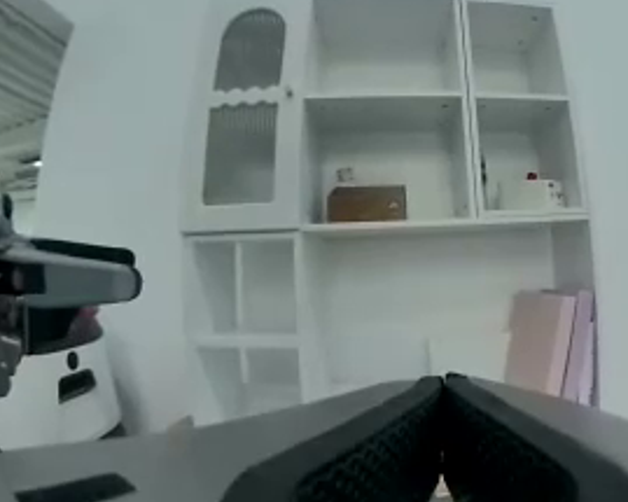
> what depth is the spot at pixel column 479, row 246 at
Options: 158.8 cm | 94.0 cm
94.0 cm
> What's the distance to the spot at pixel column 498, row 143 from the camera position?
Options: 90.5 cm | 45.2 cm
90.5 cm
> How far does the spot at pixel column 512, row 171 lie from the point of view of this shot?
Options: 89.4 cm | 49.5 cm
89.4 cm
